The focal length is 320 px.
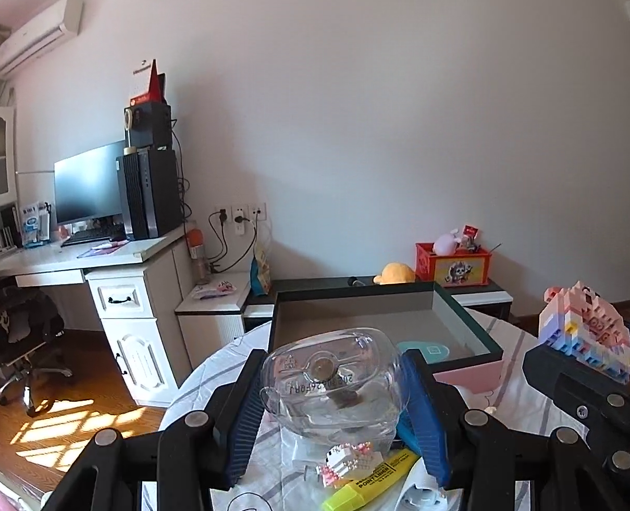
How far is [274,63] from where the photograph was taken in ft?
4.379

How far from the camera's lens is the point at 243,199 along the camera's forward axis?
1506mm

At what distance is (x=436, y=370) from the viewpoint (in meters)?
0.316

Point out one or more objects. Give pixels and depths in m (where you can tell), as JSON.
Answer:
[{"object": "desk", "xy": [132, 249], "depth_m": 1.078}, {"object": "dark-framed glass-walled tray", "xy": [470, 327]}, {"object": "yellow highlighter", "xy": [371, 483], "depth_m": 0.221}, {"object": "clear plastic container", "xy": [340, 400]}, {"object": "white plug", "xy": [418, 499], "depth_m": 0.199}, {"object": "pastel brick model", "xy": [585, 327], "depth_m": 0.092}]

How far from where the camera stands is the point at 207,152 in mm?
1444

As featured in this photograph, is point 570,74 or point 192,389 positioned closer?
point 192,389

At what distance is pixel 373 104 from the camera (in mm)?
1385

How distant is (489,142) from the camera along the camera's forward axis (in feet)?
4.637

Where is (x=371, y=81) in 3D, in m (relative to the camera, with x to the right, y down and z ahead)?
(0.255, -0.832, 1.355)

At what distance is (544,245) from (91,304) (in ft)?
9.339

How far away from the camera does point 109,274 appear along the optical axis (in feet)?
3.374

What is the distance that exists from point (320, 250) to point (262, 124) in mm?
676

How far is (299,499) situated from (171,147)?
4.882ft

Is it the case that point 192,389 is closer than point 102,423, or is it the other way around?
point 192,389

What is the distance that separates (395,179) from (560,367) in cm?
147.7

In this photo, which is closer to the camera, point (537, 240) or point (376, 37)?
point (376, 37)

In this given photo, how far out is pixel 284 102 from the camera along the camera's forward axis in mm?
1385

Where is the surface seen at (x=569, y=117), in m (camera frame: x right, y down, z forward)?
(1.492, -0.863, 1.333)
